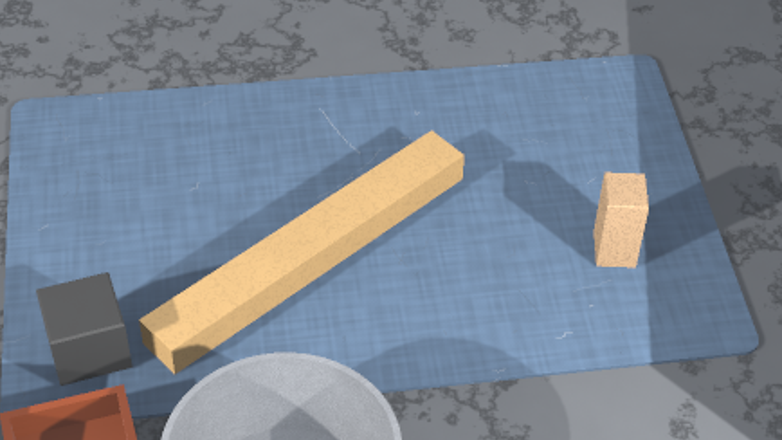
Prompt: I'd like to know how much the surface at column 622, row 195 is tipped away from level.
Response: 0 deg

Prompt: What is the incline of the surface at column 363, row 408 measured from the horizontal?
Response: 84 deg

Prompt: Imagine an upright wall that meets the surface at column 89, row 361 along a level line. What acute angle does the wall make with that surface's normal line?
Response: 90 deg

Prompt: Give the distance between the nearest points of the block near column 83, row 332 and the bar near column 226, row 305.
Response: 0.009 meters

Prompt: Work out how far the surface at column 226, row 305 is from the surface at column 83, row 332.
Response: 0.079 meters

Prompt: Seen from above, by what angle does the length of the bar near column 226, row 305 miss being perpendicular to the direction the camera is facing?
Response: 43 deg

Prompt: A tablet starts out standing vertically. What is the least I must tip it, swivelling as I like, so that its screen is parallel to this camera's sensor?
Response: 48 deg

